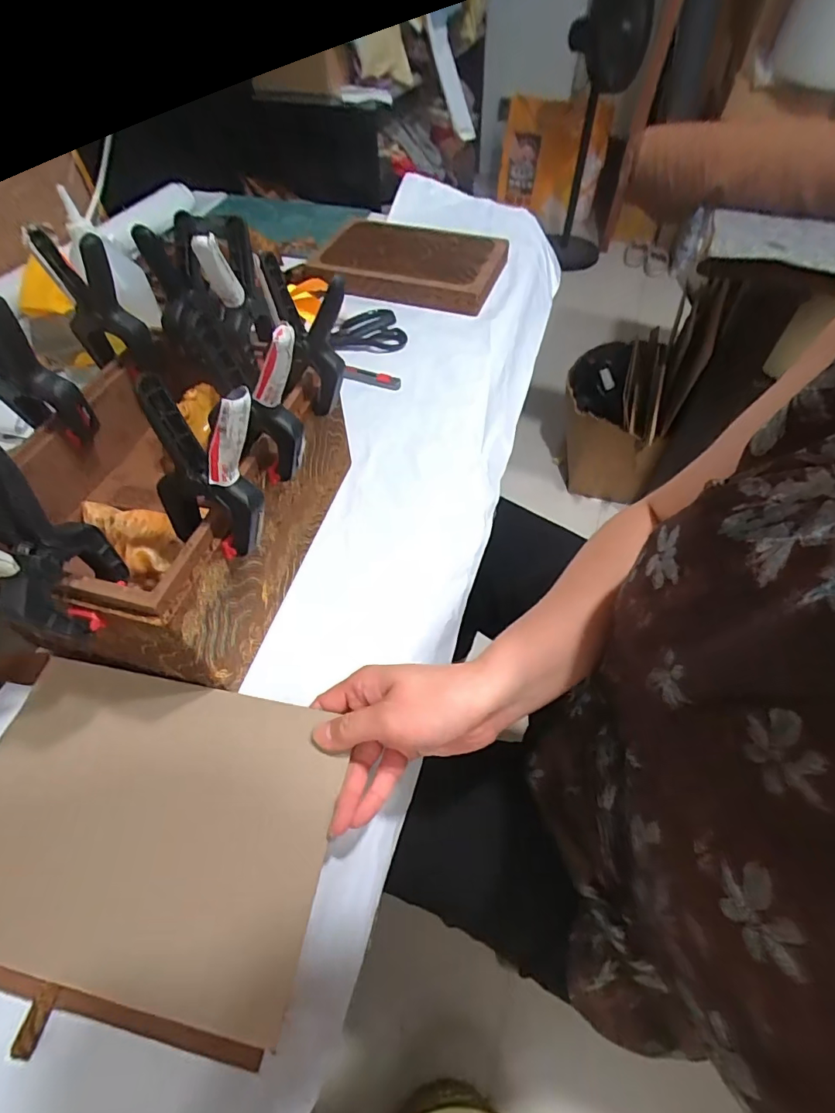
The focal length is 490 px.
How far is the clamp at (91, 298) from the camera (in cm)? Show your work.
Opposite edges: (27, 228), (155, 369)
Real size ≈ 15.1 cm
Size in pixels = √((155 − 27)² + (369 − 228)²) = 190 px
Depth = focal length × real size ÷ size in pixels = 490 × 15.1 ÷ 190 = 38.9 cm
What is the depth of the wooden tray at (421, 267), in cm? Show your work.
Opposite edges: (321, 249), (498, 279)
Real size ≈ 27.2 cm
Size in pixels = √((498 − 321)² + (279 − 249)²) = 180 px
Depth = focal length × real size ÷ size in pixels = 490 × 27.2 ÷ 180 = 74.0 cm
